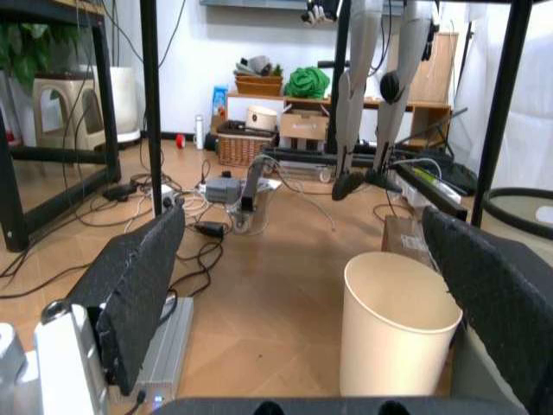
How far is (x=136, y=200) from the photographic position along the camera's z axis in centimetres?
155.2

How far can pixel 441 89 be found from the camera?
223.7 centimetres

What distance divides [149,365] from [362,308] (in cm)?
51.0

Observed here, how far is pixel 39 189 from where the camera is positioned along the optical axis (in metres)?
1.595

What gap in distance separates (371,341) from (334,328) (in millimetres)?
354

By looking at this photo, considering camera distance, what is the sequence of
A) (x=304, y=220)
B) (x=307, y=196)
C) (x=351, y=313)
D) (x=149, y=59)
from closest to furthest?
(x=351, y=313) < (x=149, y=59) < (x=304, y=220) < (x=307, y=196)

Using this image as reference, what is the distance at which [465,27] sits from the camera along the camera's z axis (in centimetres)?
206.5

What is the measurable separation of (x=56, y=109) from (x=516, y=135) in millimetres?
3187

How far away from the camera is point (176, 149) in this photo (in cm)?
248.5

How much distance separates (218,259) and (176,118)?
191.1 cm

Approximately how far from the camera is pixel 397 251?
80.3 centimetres

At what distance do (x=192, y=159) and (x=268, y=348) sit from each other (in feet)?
5.625

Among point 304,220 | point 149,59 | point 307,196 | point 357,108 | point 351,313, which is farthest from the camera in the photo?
point 307,196

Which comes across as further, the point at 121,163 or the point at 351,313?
the point at 121,163

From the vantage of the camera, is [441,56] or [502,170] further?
[441,56]

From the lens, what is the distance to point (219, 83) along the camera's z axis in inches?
102.52

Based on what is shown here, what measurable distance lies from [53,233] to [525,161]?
238.3cm

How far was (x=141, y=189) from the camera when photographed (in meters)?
1.668

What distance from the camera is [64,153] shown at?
1.693 metres

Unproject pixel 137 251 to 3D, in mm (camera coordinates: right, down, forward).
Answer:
(-37, 8, 74)

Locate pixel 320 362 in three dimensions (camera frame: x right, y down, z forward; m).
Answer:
(0.124, 0.317, 0.765)

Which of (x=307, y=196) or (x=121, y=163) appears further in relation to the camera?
(x=121, y=163)

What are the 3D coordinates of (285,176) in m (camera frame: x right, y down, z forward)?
(0.069, -0.171, 2.001)
